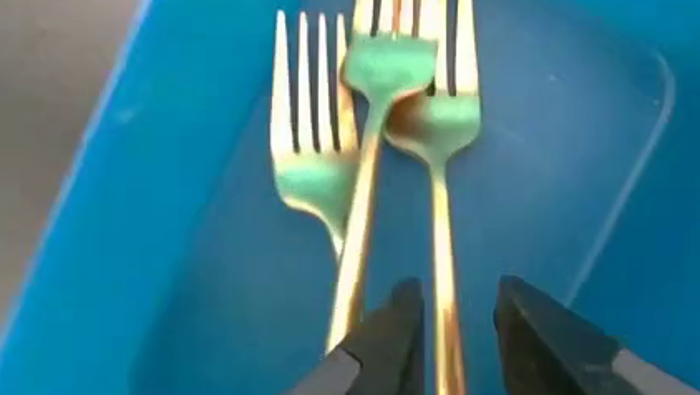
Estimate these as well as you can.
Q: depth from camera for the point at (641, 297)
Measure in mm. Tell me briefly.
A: Approximately 133 mm.
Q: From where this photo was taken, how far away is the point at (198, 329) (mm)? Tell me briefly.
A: Roughly 159 mm from the viewpoint.
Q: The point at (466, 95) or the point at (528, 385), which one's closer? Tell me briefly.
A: The point at (528, 385), I think.
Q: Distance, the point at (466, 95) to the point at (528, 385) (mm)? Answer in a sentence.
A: I get 87 mm.
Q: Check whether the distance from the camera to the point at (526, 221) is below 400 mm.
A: Yep.
